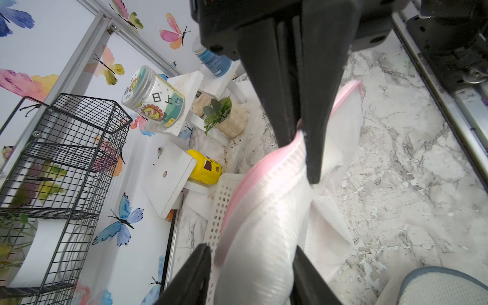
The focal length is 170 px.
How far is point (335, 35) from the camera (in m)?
0.059
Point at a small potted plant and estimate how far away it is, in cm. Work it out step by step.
Pixel: (227, 118)
Endpoints: (224, 97), (227, 137)
Apparent size = sqrt((227 - 224)**2 + (137 - 97)**2) = 40 px
Actual size ~ 11.8 cm
Distance = focal length * actual size / apparent size = 170 * 11.8 / 40 = 50.2 cm
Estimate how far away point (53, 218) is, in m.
0.282
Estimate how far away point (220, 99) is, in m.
0.492
